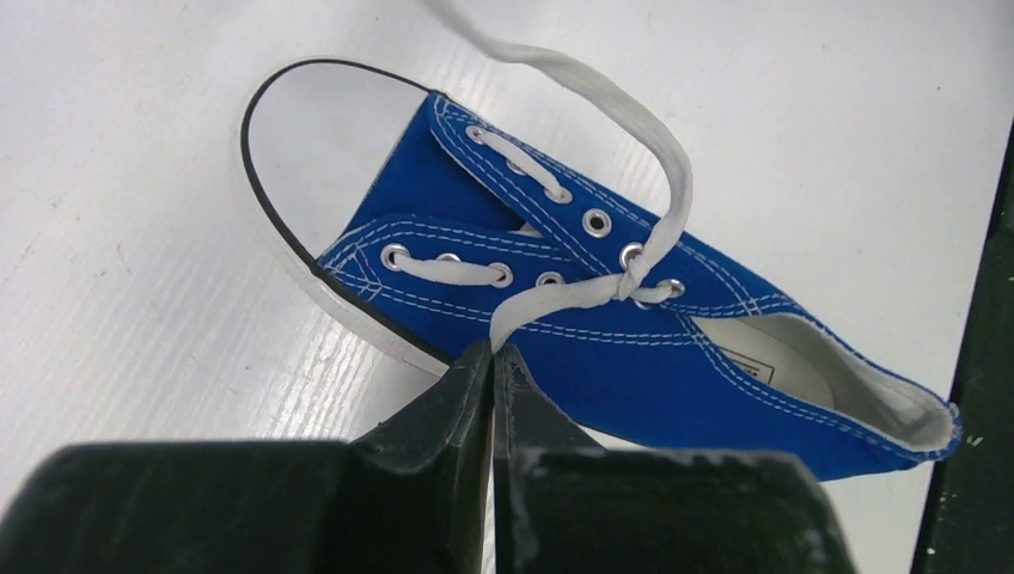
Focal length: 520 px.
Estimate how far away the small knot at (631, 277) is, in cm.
16.2
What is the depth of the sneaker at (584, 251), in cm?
16.2
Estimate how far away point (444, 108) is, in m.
0.17
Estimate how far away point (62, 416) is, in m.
0.17
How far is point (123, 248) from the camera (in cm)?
18.6
